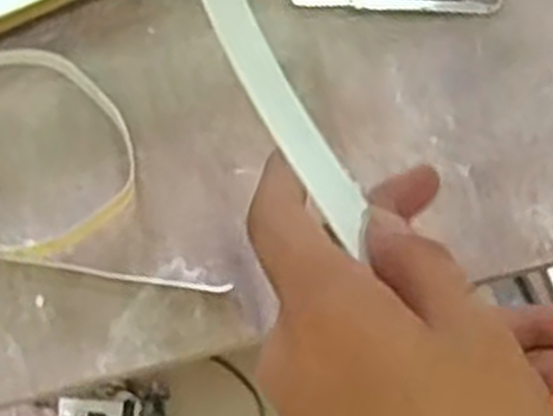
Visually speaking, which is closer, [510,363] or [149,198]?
[510,363]

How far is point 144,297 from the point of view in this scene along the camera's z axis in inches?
31.00

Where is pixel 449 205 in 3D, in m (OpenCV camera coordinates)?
(0.136, -0.001, 0.816)

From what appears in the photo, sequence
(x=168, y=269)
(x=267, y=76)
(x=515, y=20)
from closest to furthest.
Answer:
(x=267, y=76)
(x=168, y=269)
(x=515, y=20)

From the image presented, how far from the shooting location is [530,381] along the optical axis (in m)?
0.268

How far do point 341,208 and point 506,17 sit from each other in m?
0.595

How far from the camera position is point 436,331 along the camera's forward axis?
0.278m

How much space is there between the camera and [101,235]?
80.0 cm

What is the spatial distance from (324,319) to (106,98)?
601 mm

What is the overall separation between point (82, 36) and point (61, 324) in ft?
0.833

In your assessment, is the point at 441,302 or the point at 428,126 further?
the point at 428,126

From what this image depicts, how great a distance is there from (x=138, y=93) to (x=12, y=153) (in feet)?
0.383

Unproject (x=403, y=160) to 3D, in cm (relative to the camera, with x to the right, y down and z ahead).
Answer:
(9.9, -3.7, 82.1)

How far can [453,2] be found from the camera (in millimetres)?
884

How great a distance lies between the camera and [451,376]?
0.267 metres

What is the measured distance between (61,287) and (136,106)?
0.560ft

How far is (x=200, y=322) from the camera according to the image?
784 mm

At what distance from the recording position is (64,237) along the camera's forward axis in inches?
31.21

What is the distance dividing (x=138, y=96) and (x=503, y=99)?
0.302 m

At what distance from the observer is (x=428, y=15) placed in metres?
0.883

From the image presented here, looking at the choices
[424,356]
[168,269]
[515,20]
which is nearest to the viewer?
[424,356]

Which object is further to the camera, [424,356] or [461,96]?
[461,96]

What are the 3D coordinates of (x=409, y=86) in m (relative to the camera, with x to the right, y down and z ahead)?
(0.109, -0.099, 0.858)
